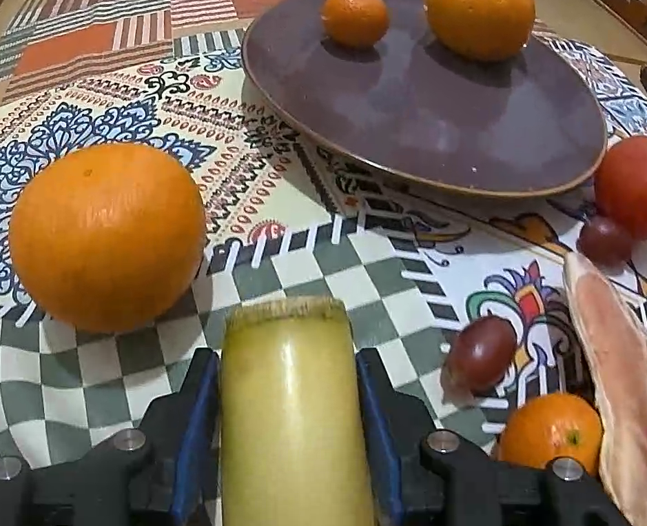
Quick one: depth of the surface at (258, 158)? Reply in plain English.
Close to 177mm.

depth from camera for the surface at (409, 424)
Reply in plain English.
86mm.

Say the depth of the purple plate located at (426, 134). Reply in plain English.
I'd estimate 182mm.

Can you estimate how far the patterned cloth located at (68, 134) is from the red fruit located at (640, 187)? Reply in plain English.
It's about 270mm.

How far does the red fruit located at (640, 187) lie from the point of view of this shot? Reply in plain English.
Maybe 141mm.

